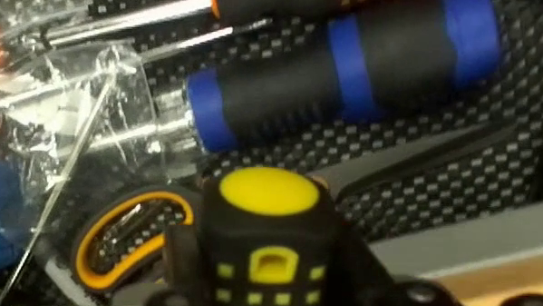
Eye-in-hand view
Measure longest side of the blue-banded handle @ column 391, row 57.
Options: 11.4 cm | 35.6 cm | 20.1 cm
11.4 cm

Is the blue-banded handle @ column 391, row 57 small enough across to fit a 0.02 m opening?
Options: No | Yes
No

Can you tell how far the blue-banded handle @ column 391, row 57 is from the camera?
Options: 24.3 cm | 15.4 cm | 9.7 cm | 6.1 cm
24.3 cm

